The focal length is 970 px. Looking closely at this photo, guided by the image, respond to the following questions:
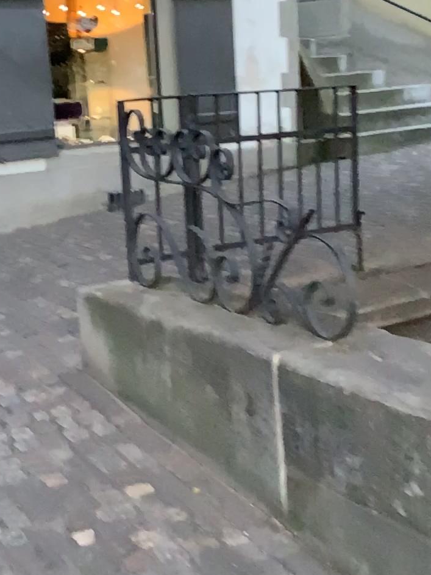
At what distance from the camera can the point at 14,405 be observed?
403cm

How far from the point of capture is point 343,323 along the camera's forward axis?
3295mm

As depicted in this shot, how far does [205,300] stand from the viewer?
3814 millimetres

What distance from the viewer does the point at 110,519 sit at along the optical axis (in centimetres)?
309

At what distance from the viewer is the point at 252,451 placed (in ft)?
10.3

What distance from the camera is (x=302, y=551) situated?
2.93m

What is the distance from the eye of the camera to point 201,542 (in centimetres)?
297

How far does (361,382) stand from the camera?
8.74 feet
